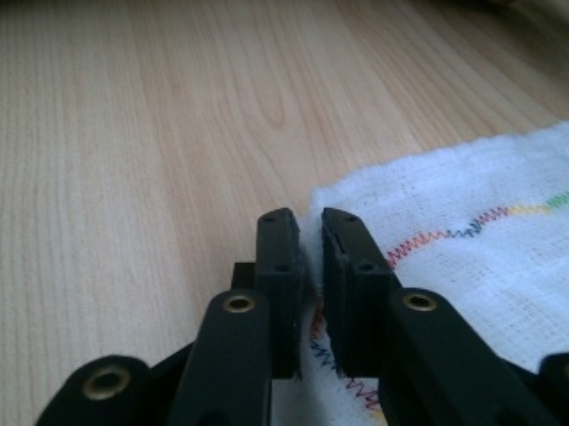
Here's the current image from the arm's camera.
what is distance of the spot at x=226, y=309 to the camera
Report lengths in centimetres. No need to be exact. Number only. 7
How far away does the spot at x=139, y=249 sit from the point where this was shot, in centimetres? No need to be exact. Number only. 11
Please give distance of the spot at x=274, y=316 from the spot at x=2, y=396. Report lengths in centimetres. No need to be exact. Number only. 7
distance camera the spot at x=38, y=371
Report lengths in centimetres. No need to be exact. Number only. 9
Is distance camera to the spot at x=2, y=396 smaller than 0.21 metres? Yep.
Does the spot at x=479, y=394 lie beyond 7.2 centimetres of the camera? Nope.
